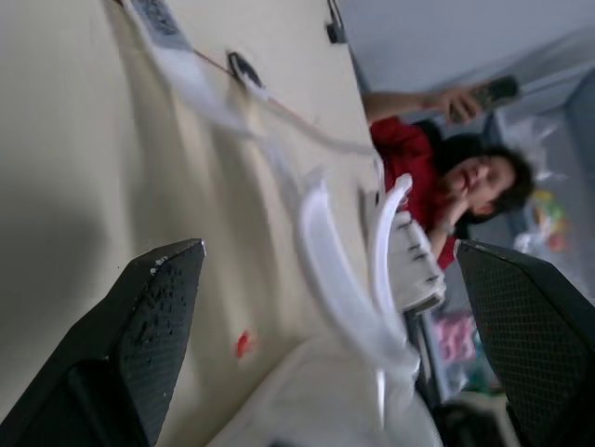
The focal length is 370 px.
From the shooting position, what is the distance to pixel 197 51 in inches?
6.12

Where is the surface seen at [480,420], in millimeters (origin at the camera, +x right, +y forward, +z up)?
(118, 234, -128)

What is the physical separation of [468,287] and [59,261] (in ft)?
0.32

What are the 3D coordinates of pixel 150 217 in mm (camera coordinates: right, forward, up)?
(-45, 110, 2)

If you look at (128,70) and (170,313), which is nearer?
(170,313)

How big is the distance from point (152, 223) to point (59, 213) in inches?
1.19

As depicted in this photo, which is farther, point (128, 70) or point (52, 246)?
point (128, 70)

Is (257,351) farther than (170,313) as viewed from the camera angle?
Yes

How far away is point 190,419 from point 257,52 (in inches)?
7.92

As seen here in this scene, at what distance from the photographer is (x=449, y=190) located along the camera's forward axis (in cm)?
105.4

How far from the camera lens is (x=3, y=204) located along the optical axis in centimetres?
7.1

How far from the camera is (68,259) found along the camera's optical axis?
0.08 m

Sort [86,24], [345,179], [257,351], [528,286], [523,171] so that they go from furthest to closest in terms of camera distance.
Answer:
1. [523,171]
2. [345,179]
3. [257,351]
4. [86,24]
5. [528,286]

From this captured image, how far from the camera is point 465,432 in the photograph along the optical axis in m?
0.23

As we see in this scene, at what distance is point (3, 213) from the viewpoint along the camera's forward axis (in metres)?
0.07

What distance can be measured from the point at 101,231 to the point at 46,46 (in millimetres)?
49

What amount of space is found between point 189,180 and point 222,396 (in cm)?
7.5

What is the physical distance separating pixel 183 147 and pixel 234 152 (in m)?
0.04

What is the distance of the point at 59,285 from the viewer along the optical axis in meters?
0.08

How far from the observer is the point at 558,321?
0.06 meters

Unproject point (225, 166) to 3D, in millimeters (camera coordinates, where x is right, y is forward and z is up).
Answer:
(-31, 156, 24)

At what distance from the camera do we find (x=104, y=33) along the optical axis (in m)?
0.11

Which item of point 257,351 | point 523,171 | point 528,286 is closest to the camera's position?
point 528,286
